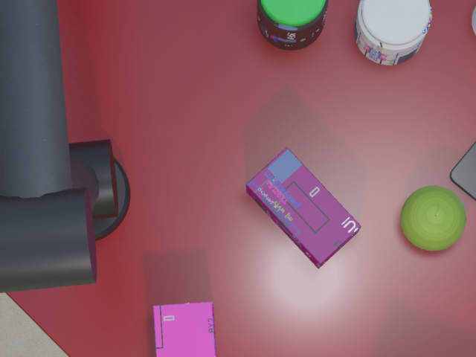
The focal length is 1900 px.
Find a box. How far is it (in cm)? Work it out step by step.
Location: (303, 207)
Opposite edges: (265, 167), (340, 248)
Size in pixels = sqrt((340 - 265)^2 + (248 - 167)^2) = 110 px
Actual size: about 12.5 cm
Depth = focal length * actual size / size in pixels = 1900 * 12.5 / 110 = 215.9 cm
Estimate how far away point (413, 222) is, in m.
2.175
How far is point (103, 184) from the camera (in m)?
2.069
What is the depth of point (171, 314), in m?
2.147
